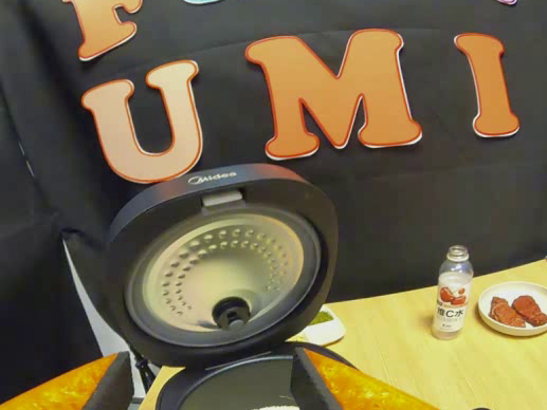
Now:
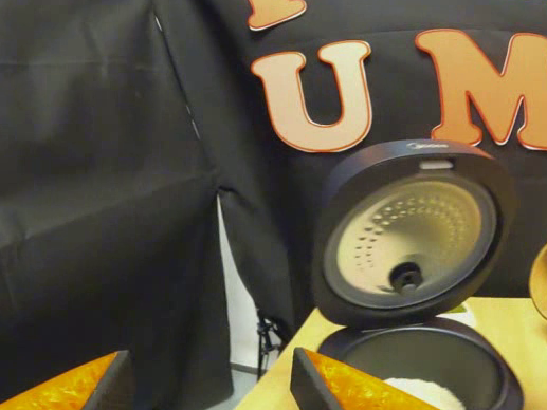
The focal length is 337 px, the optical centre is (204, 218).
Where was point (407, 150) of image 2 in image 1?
[185, 188]
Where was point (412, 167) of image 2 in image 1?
[194, 206]
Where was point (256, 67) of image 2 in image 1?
[86, 99]
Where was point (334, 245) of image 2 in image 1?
[136, 295]
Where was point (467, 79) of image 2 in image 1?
[300, 87]
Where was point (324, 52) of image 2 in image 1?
[151, 76]
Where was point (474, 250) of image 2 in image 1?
[303, 274]
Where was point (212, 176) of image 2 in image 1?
[53, 220]
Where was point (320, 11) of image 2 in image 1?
[150, 32]
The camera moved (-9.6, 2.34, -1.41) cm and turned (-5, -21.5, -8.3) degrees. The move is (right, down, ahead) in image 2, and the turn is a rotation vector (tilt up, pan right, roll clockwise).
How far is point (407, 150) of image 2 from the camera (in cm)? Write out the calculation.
Same point in image 1: (185, 188)
Lens distortion: too large to triangulate
Depth ≈ 26.1 cm
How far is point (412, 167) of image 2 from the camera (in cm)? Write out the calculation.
Same point in image 1: (194, 206)
Lens distortion: too large to triangulate
Depth ≈ 26.0 cm
